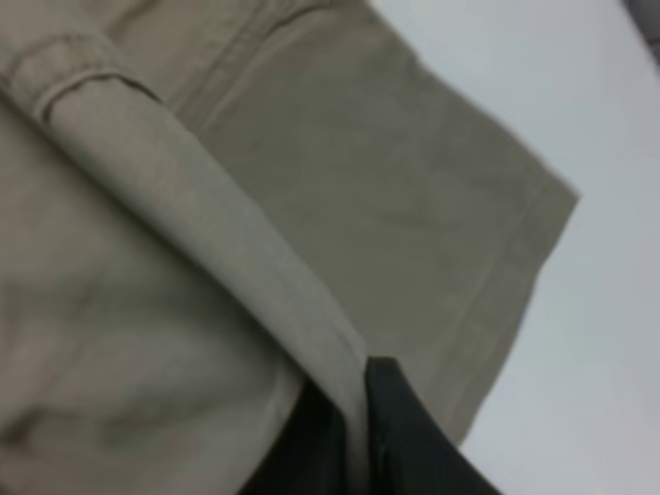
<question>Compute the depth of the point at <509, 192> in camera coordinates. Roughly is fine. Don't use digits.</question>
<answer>thirty-four centimetres</answer>
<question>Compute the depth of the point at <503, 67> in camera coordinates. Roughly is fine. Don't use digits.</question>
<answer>thirty-three centimetres</answer>
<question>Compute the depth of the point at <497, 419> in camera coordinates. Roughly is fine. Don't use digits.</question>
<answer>thirty-five centimetres</answer>
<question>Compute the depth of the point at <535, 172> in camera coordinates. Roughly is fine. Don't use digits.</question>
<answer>thirty-four centimetres</answer>
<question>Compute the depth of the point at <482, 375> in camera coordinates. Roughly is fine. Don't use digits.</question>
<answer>thirty-three centimetres</answer>
